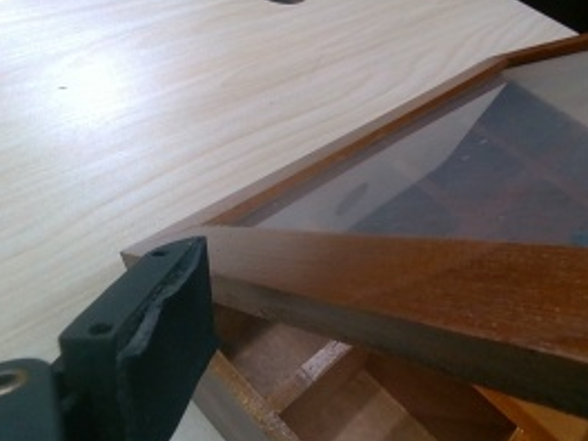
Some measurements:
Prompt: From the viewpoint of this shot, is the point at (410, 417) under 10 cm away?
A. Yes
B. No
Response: B

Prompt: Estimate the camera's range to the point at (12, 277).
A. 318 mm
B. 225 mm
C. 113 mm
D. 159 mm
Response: B

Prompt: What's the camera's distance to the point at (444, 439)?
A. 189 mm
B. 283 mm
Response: A

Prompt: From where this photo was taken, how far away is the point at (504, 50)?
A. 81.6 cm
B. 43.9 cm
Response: B

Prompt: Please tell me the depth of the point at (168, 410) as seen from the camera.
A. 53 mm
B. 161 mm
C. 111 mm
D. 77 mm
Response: D

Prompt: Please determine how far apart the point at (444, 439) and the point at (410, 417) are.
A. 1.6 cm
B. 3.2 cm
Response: A

